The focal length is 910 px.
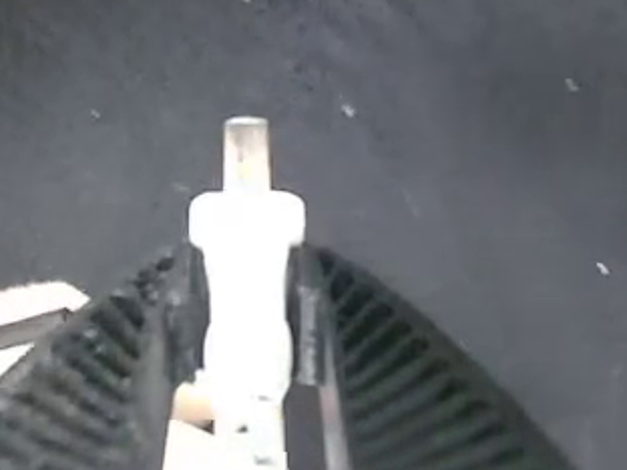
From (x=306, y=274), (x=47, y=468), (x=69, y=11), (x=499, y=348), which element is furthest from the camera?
(x=499, y=348)

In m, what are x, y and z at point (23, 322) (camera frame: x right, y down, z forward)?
(-0.071, 0.021, 0.226)

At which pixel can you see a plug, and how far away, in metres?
(244, 219), 0.129 metres

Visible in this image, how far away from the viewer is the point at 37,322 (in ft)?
0.74

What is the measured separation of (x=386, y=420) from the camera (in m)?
0.10

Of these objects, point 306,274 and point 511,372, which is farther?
point 511,372

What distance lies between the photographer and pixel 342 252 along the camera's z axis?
0.702 ft

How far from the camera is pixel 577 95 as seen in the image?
18.9cm

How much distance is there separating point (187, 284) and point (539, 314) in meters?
0.12

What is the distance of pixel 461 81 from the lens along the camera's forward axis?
0.619 feet

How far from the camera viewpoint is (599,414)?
0.775 feet

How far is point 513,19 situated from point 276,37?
0.157 feet

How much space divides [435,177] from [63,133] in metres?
0.08

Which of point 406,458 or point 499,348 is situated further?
point 499,348

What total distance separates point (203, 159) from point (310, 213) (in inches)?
1.08

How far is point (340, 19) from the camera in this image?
182 mm

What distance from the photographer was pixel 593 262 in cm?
21.0

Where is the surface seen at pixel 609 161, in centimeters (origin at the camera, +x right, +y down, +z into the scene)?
(6.4, -1.6, 19.7)
